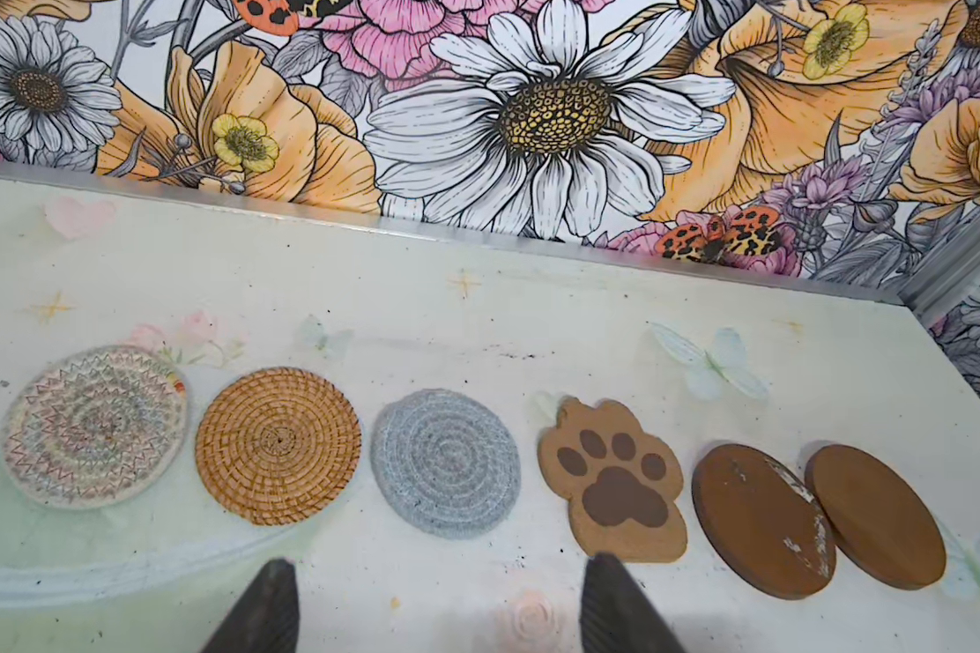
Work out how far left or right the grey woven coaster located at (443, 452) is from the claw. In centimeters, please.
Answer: 0.4 right
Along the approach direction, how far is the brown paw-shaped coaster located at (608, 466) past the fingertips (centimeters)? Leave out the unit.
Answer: 27.6
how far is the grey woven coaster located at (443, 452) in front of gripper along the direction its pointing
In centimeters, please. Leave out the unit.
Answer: 26.1
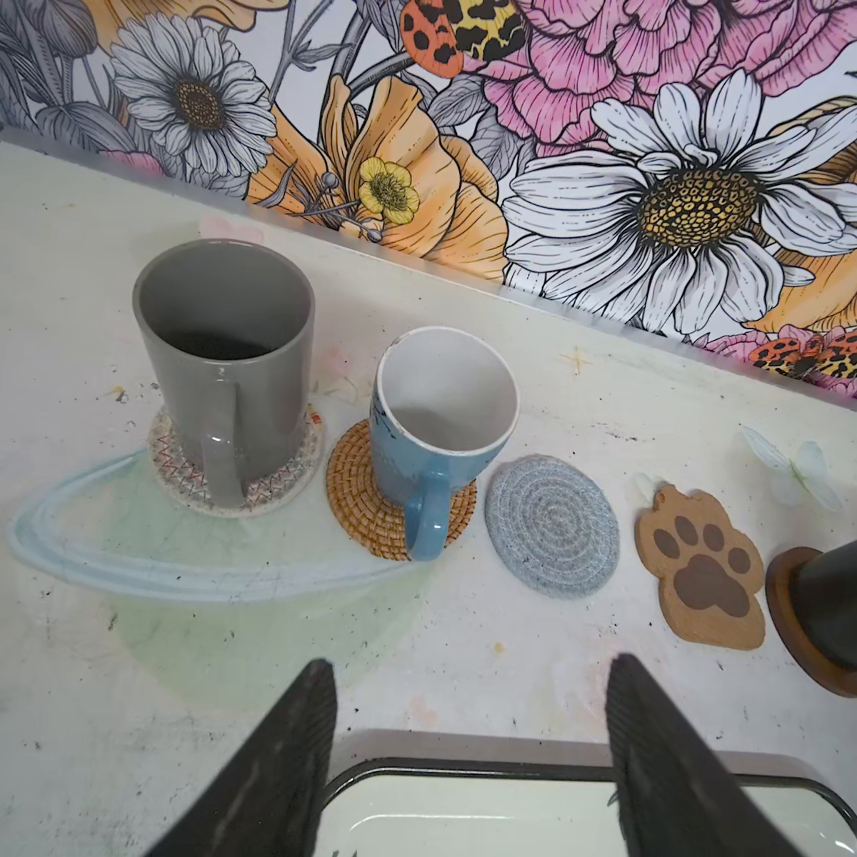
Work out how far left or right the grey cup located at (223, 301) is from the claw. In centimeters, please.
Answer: 13.8 left
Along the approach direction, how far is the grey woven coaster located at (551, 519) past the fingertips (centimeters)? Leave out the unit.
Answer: 23.2
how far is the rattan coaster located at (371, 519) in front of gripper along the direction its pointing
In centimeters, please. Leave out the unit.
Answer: 19.9
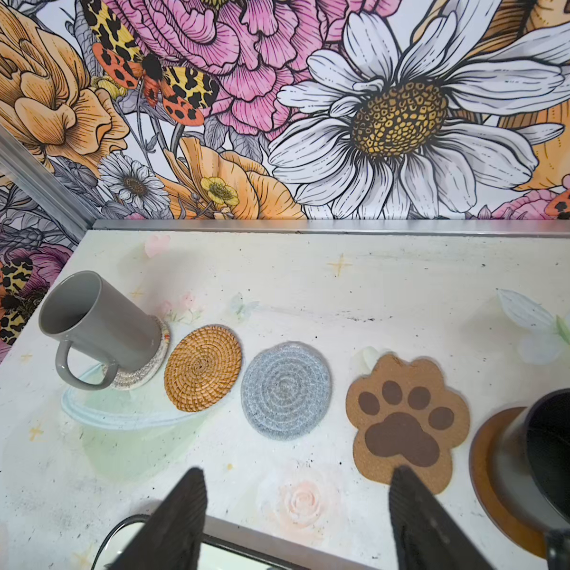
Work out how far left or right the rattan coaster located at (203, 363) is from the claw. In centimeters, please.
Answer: 11.7 left
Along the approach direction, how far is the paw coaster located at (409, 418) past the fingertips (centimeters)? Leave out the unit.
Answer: 17.3
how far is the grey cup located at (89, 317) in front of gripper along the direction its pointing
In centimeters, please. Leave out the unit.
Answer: 24.2
